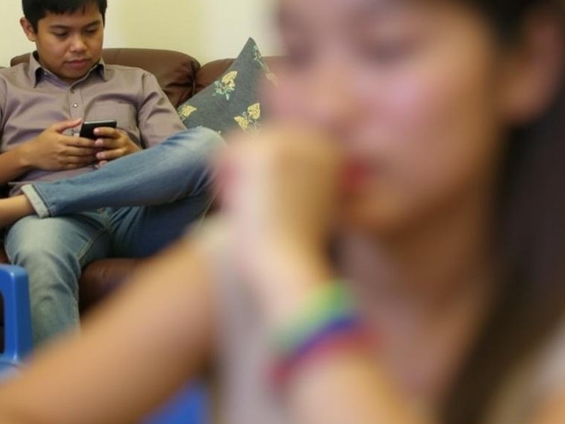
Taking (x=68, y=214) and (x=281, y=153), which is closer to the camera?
(x=281, y=153)

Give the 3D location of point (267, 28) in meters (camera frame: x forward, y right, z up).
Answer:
(0.66, -0.01, 0.13)

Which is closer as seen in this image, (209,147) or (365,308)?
(365,308)

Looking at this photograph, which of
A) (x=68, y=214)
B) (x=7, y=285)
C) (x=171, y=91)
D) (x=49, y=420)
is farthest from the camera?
(x=171, y=91)

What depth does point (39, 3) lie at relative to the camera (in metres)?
2.64

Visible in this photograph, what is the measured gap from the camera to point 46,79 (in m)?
2.78

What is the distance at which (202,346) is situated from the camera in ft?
2.25

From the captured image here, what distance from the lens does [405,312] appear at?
68 centimetres

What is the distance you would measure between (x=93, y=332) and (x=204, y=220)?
1.86 m

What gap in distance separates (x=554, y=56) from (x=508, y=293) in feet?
0.54

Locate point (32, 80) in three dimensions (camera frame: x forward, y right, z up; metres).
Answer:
(2.76, -0.75, 0.39)

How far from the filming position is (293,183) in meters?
0.55

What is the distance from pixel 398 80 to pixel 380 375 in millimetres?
185

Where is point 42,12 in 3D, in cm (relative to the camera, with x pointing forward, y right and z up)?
(266, -69, 57)

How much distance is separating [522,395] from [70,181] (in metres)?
1.88

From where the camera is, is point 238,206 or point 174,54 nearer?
point 238,206

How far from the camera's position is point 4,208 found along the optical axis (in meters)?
2.30

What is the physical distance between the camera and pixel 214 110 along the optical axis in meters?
2.81

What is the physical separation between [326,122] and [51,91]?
2287mm

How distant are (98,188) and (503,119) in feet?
5.85

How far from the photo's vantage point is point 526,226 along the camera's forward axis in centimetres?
66

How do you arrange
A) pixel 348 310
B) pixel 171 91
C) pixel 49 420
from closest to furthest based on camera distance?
pixel 348 310 → pixel 49 420 → pixel 171 91

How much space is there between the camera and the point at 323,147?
57cm
